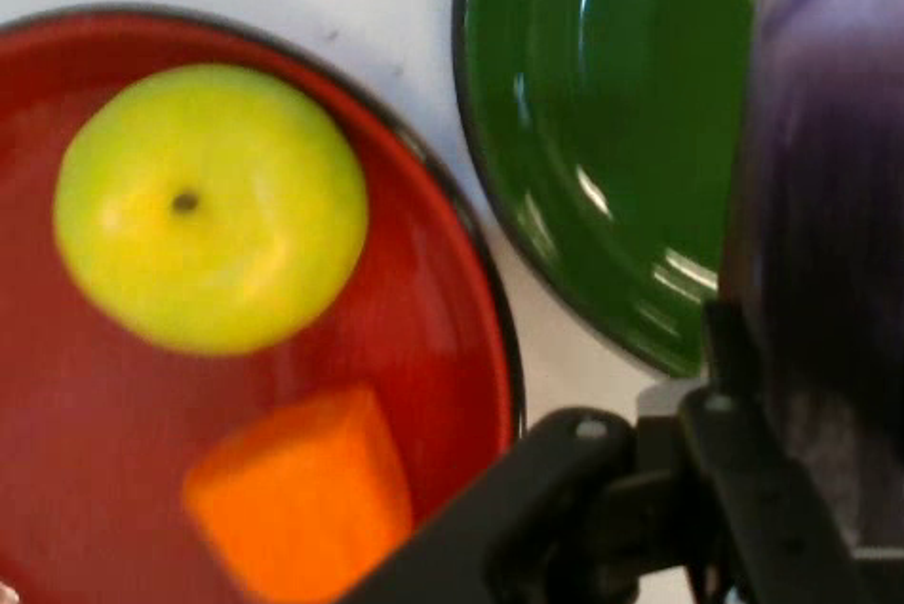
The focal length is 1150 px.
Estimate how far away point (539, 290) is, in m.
0.365
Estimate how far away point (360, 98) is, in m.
0.338
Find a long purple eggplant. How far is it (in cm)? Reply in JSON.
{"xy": [847, 126], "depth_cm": 16.2}
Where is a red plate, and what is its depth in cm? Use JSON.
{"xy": [77, 467], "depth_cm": 38.8}
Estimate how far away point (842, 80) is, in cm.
16.1
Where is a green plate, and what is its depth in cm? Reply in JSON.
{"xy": [609, 50], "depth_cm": 35.4}
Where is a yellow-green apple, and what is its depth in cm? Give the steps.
Pixel: (210, 208)
Edge pixels: (105, 103), (316, 315)
Size in the image = √((316 - 105)² + (315 - 103)²) = 299 px
True size ≈ 8.1 cm
Depth = focal length · true size / size in the image = 1150 · 8.1 / 299 = 31.2 cm
